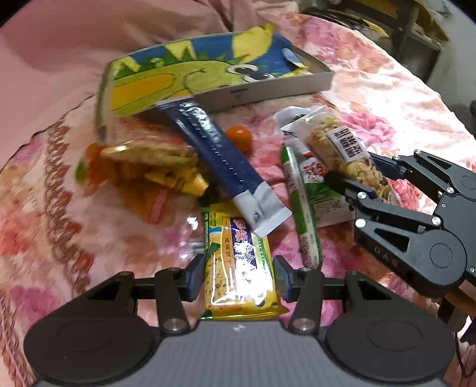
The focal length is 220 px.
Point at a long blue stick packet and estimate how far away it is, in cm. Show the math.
Pixel: (220, 155)
Opposite edges: (210, 173), (238, 149)
Size in the image = √((238 - 210)² + (173 - 149)²) = 37 px
True size ≈ 3.6 cm
Distance from the camera = focal length × true size / size in the image = 220 × 3.6 / 37 = 21.4 cm
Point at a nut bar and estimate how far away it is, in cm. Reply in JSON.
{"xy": [341, 148], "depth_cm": 16.7}
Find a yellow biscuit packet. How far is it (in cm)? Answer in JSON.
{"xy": [238, 256], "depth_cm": 15.3}
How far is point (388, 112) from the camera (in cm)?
30.8
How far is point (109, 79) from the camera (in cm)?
30.5
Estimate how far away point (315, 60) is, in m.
0.30
